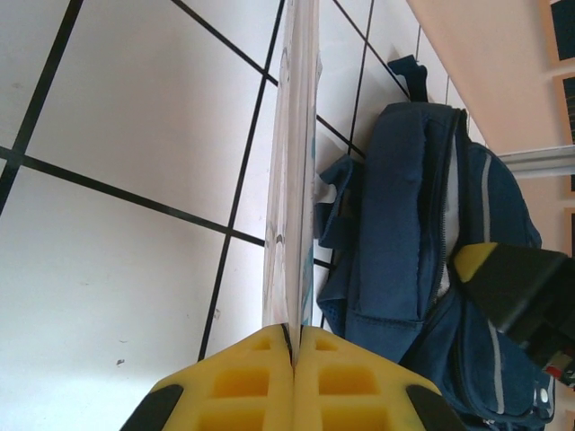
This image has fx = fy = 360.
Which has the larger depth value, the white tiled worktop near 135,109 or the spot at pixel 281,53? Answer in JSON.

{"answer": "spot at pixel 281,53"}

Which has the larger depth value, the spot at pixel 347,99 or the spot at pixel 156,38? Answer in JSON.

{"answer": "spot at pixel 347,99"}

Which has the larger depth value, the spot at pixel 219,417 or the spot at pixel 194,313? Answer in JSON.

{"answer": "spot at pixel 194,313"}

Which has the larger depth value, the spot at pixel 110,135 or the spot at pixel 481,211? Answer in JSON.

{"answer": "spot at pixel 481,211"}

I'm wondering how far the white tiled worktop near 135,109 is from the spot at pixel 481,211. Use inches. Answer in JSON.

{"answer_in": 10.3}

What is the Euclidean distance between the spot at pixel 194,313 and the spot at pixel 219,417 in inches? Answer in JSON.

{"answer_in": 4.9}

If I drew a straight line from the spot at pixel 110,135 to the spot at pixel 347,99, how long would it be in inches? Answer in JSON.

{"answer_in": 7.6}

